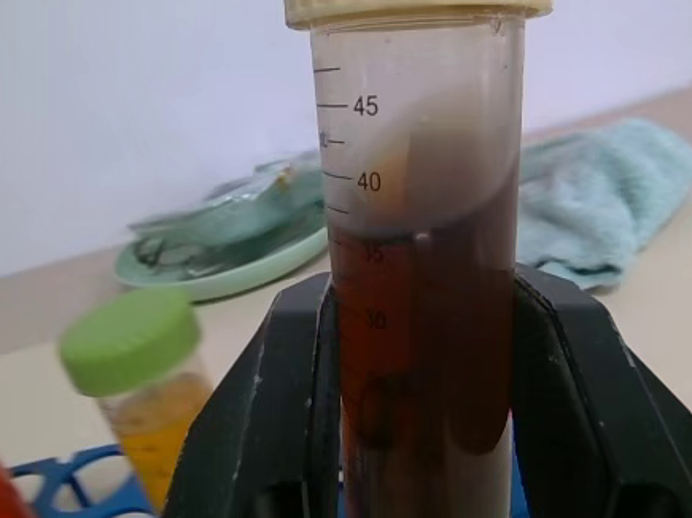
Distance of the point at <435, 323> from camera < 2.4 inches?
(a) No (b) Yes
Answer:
a
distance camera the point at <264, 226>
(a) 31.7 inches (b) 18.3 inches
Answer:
b
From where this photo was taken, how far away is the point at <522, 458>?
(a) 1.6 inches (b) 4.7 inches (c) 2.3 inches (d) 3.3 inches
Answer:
d
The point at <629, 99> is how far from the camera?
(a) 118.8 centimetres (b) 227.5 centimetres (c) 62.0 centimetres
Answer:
c
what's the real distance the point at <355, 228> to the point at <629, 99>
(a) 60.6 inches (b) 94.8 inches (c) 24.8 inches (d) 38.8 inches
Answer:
c
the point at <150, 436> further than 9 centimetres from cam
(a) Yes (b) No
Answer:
a
